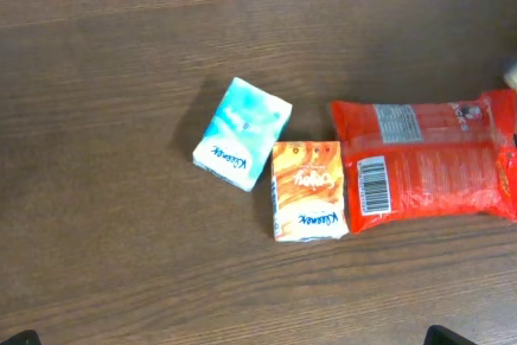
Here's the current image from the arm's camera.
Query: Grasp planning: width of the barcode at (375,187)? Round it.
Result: Just about 2cm.
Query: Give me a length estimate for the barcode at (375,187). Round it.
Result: Roughly 4cm at its longest.
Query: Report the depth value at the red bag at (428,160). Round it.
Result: Roughly 29cm from the viewpoint.
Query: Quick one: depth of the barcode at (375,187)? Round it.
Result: Its depth is about 29cm.
